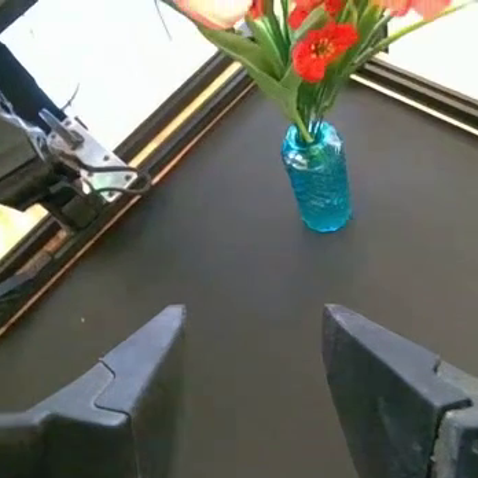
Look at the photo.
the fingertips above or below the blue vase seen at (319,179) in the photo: below
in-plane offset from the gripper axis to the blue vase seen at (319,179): 0.076 metres right, 0.027 metres down
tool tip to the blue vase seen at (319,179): 0.313 metres
